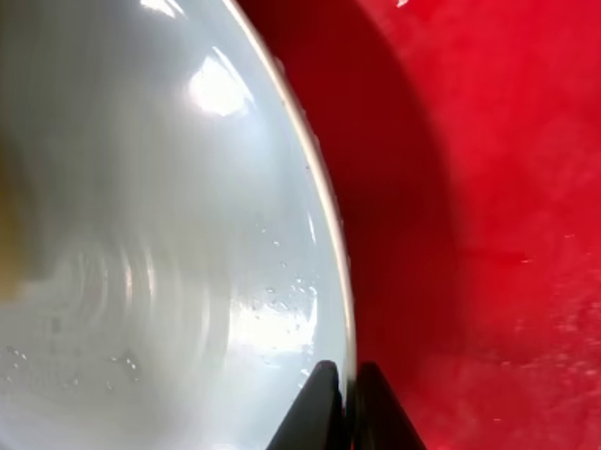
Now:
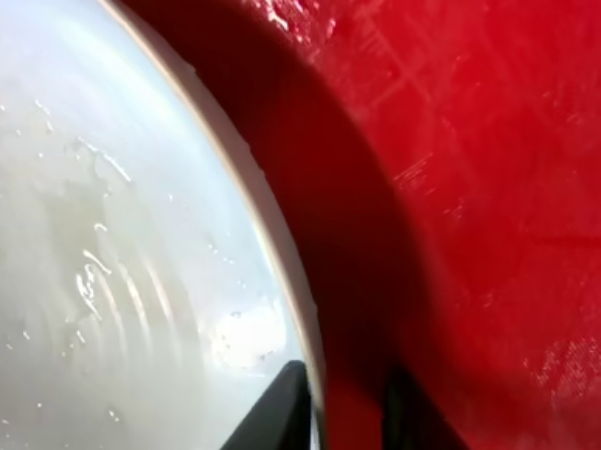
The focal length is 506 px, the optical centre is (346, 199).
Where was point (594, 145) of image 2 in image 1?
[467, 174]
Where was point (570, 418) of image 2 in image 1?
[471, 398]
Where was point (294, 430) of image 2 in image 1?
on the gripper
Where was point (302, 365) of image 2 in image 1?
on the gripper
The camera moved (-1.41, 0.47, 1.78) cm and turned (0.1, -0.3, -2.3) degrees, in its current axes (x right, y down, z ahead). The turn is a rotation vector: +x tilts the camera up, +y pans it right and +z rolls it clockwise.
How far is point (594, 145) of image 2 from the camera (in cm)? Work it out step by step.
Match in image 1: (467, 174)
Lens distortion: small
Corrected for the turn = (467, 174) rotated by (-0.1, 0.3, 2.3) degrees = (471, 180)
Disparity in x = 471 - 594 = -123 px
Pixels from centre = 471 - 346 = 125 px
Depth = (focal length * move right - pixels from centre * move ahead) / disparity = (506 * (-1.41) - 125 * 1.78) / (-123) = (-713.46 - 222.5) / (-123) = -935.96 / (-123) = 7.6 cm
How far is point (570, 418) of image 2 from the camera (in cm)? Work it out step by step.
Match in image 1: (471, 398)
Lens distortion: small
Corrected for the turn = (471, 398) rotated by (-0.1, 0.3, 2.3) degrees = (466, 404)
Disparity in x = 466 - 570 = -104 px
Pixels from centre = 466 - 346 = 120 px
Depth = (focal length * move right - pixels from centre * move ahead) / disparity = (506 * (-1.41) - 120 * 1.78) / (-104) = (-713.46 - 213.6) / (-104) = -927.06 / (-104) = 8.9 cm
